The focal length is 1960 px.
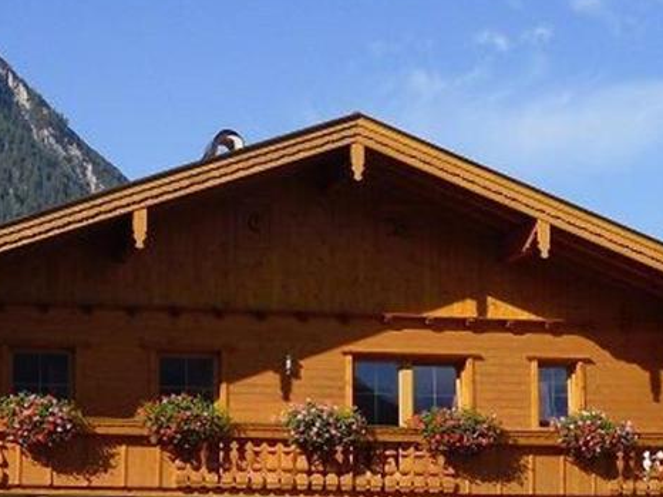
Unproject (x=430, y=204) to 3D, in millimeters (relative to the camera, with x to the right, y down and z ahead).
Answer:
(1548, -690, 30785)

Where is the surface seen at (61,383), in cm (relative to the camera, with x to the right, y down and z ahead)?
(-404, 203, 2922)

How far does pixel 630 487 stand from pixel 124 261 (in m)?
8.40

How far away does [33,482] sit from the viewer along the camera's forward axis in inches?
1089

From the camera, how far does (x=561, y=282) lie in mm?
31185

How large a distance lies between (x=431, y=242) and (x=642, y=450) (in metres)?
4.54

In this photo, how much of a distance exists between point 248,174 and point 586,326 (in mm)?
6308

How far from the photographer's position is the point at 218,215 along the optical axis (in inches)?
1174

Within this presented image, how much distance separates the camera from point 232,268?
97.7 ft

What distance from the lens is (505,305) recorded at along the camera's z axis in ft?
101

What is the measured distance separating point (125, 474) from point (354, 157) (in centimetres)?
575

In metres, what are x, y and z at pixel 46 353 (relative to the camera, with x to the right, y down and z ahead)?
(-4.27, 1.58, 29.22)

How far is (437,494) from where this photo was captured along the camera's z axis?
29205 millimetres

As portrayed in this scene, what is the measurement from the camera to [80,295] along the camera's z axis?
29.2m

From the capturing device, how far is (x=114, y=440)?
28.2 meters

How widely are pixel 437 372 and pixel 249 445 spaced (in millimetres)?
3646

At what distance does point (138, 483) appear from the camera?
28.1 metres

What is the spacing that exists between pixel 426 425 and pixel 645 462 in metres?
3.54
